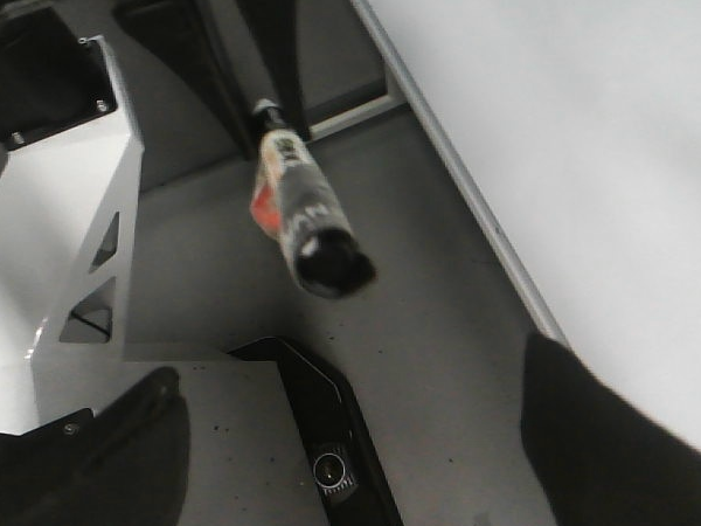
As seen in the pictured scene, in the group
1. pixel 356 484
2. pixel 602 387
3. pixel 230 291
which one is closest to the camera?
pixel 602 387

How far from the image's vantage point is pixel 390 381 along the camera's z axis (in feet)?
3.599

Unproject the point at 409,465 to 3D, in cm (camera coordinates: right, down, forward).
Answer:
(10.4, 35.8, 103.4)

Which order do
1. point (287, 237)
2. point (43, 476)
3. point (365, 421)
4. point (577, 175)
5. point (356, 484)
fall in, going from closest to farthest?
point (43, 476) < point (287, 237) < point (577, 175) < point (356, 484) < point (365, 421)

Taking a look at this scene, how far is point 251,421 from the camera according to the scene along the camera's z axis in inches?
30.05

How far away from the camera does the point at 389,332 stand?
113.6 centimetres

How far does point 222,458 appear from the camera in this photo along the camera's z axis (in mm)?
670

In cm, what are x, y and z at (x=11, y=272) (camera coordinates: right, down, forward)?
(-27.3, 0.8, 46.5)

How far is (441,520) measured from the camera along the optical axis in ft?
3.253

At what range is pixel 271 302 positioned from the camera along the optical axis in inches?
47.22

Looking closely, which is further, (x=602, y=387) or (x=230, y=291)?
(x=230, y=291)

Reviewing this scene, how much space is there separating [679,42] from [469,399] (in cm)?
82.7

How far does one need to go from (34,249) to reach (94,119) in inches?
4.56

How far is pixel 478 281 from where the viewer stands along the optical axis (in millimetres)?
1151

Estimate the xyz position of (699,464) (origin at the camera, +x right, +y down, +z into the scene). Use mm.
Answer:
(44, 26, 75)

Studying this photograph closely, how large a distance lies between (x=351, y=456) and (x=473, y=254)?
48.1 centimetres

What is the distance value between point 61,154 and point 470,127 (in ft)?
1.072

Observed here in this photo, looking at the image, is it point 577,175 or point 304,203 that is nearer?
point 304,203

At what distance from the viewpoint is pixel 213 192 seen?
4.335 ft

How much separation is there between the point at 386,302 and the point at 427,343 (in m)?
0.116

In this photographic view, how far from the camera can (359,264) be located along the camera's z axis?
5.73 inches

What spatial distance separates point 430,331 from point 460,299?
0.289ft
